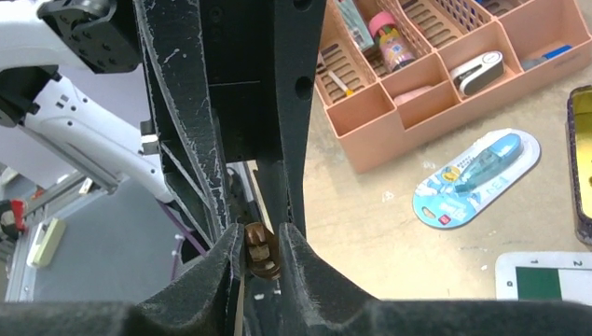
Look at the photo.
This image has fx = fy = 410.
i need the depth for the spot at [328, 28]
roughly 75.9 cm
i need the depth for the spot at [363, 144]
roughly 55.8 cm
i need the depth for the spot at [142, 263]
roughly 68.3 cm
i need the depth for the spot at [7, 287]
roughly 85.8 cm
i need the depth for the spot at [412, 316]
roughly 3.4 cm
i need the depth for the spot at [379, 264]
roughly 51.2 cm
